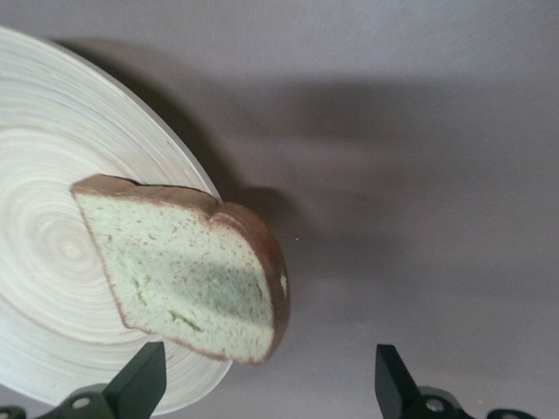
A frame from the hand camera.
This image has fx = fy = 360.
Relative to the hand, does the bread fall on the left or right?
left

What move in the plane normal to the approach direction makes the tool tip face the plate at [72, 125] head-on? No need to be exact.
left 13 centimetres and up 11 centimetres

What's the forward offset of the plate from the fingertips along the tool axis? No need to be exact.
7 centimetres

Work out how far the bread is from the camera's viewpoint. No need to be exact.
21 centimetres

